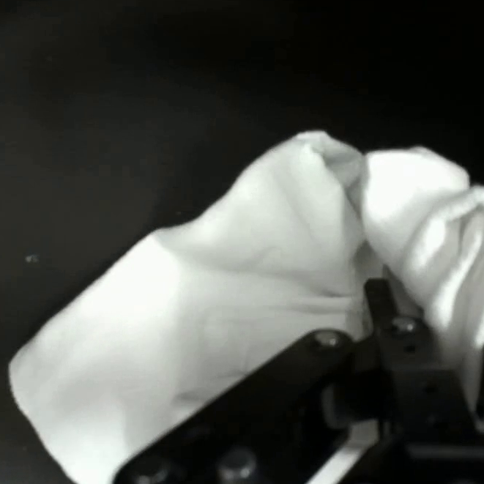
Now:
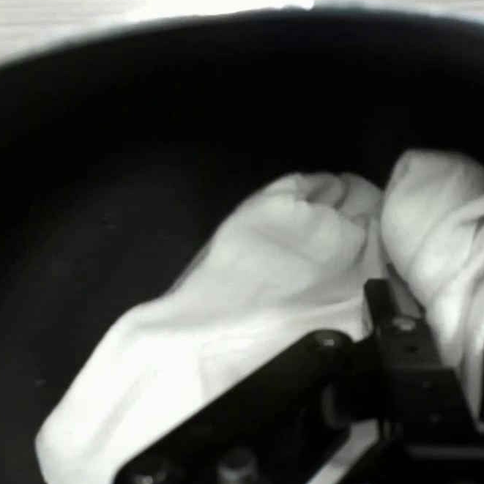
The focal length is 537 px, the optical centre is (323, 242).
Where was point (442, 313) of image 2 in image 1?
moved
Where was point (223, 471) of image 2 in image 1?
on the gripper
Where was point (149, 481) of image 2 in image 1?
on the gripper
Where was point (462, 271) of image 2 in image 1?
moved
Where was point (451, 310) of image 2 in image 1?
moved
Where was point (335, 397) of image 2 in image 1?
on the gripper
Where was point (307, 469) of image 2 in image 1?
on the gripper
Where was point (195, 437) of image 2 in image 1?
on the gripper
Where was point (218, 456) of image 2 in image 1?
on the gripper
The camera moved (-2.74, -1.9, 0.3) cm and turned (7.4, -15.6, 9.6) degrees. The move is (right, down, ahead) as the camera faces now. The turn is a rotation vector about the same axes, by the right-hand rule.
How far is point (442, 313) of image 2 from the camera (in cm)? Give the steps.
Same point in image 1: it moved, so can't triangulate
Depth ≈ 13.9 cm
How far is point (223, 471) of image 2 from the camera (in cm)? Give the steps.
Same point in image 1: it moves with the camera, so can't triangulate
Depth ≈ 8.3 cm
